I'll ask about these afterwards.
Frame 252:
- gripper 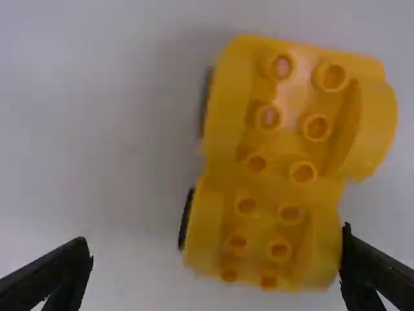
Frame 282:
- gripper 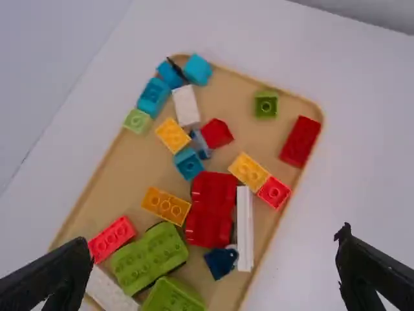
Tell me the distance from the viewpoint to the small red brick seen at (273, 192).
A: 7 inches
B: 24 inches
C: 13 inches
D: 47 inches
C
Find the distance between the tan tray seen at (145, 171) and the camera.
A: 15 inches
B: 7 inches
A
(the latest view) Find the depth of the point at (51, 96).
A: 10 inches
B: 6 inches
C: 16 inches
C
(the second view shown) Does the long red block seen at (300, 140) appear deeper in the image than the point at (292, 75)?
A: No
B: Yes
A
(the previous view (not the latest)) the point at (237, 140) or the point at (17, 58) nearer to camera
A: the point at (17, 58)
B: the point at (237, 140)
B
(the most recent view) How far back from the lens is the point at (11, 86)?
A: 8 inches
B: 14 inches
B
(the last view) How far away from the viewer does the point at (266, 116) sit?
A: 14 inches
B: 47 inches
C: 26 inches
A
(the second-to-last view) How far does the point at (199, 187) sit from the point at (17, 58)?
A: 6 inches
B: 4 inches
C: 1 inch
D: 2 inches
B
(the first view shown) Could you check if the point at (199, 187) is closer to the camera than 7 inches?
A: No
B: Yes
B
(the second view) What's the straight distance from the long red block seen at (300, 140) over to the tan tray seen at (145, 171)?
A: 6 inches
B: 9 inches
B
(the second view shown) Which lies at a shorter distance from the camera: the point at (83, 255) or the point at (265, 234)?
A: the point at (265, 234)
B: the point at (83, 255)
B
